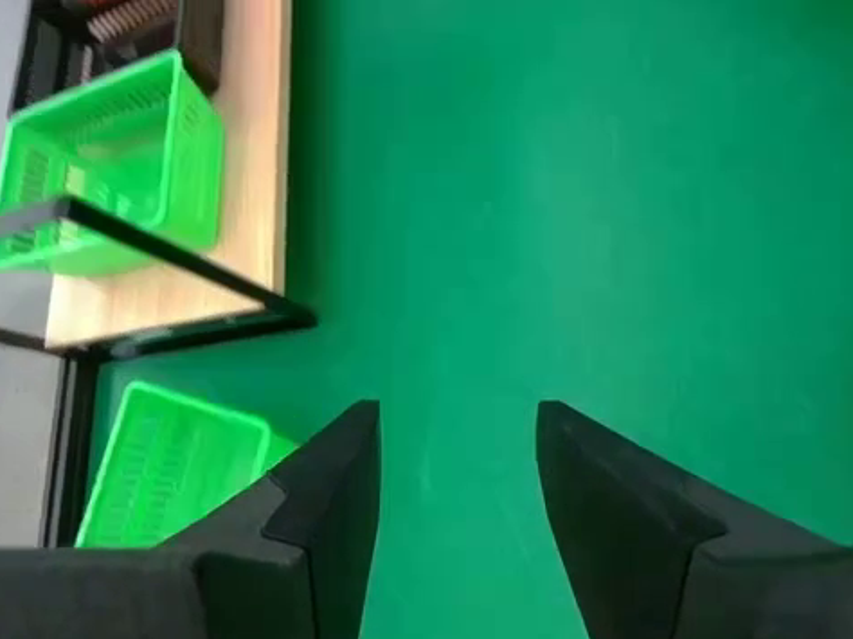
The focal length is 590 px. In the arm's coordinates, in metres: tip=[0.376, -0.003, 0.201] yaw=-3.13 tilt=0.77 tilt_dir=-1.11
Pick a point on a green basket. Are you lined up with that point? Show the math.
Green basket: at (114, 144)
Going straight down, the gripper lands at: (596, 491)
Offset right in the image: about -0.288 m
Offset up in the image: about 0.235 m
Image right, in the arm's axes = (cos(yaw), sin(yaw)) = (cos(-3.13), sin(-3.13)) = (-1.000, -0.012)
Image up, in the arm's axes = (-sin(yaw), cos(yaw)) = (0.012, -1.000)
Move = offset right * image right + offset up * image up = -0.288 * (-1.000, -0.012) + 0.235 * (0.012, -1.000) = (0.291, -0.232) m
Goal = tip + move = (0.376, -0.003) + (0.291, -0.232) = (0.667, -0.235) m
Distance to move = sqrt(0.291^2 + (-0.232)^2) = 0.372 m
Lined up (within 0.02 m)? 0.372 >= 0.02, so no
